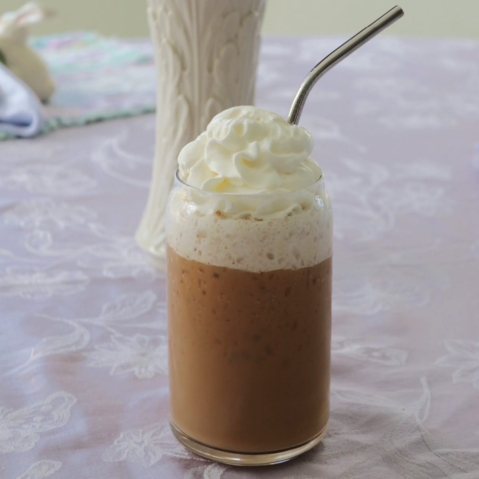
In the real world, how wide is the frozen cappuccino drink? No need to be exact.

7 cm

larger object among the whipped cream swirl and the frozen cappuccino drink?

the frozen cappuccino drink

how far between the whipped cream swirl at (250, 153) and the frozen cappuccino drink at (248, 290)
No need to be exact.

6 cm

